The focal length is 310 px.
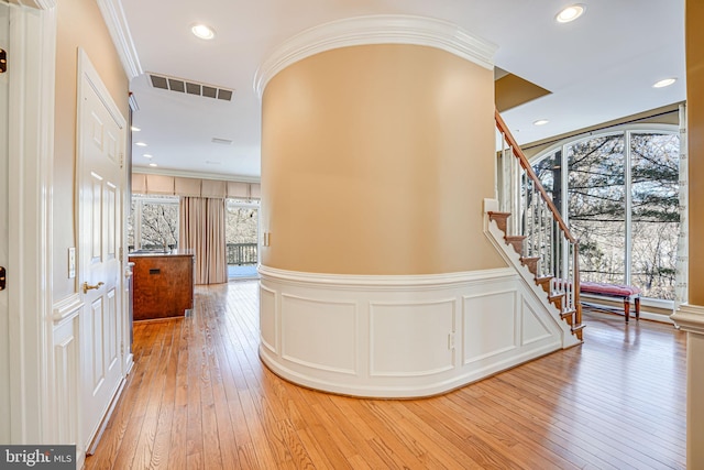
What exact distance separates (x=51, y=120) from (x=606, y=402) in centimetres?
363

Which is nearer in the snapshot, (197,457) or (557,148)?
(197,457)

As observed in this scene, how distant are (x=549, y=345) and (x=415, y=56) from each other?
2.98 meters

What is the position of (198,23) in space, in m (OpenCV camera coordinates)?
(-1.13, -1.55, 2.27)

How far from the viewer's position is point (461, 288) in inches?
95.7

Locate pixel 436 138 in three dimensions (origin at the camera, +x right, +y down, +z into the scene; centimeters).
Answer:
(64, -73, 235)

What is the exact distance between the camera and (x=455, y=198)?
243cm

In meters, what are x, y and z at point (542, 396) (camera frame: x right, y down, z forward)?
(1.42, 1.20, 2.30)

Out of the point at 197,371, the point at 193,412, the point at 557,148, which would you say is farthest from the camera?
the point at 557,148

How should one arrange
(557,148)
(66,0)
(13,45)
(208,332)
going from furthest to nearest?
(557,148) → (208,332) → (66,0) → (13,45)

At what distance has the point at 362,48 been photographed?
230 cm

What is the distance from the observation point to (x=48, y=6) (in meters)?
1.23

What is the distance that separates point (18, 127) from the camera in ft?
3.85

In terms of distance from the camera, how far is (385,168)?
7.48 ft

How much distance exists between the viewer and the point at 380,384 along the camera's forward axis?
2279mm

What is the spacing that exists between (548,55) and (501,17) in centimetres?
85

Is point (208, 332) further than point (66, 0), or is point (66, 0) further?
point (208, 332)

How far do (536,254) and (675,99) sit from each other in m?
2.65

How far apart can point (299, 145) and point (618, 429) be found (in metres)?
2.89

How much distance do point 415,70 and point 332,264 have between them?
1.57m

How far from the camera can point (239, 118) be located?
4125 millimetres

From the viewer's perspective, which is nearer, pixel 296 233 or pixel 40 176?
pixel 40 176

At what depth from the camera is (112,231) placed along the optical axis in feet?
7.41
